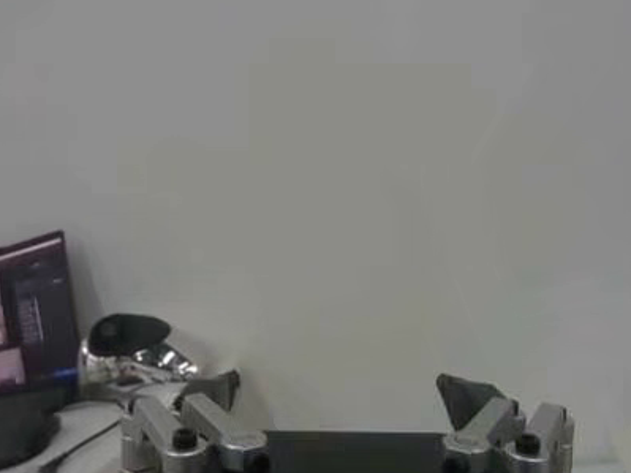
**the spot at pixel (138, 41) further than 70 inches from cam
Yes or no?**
no

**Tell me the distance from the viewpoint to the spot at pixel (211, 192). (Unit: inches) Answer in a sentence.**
It's roughly 30.3 inches from the lens.

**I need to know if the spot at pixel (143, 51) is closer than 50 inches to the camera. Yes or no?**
yes

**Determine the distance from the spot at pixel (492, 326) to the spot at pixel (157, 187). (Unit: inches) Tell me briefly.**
roughly 20.6 inches

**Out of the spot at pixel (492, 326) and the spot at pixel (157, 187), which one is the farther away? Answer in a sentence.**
The spot at pixel (157, 187) lies farther out.

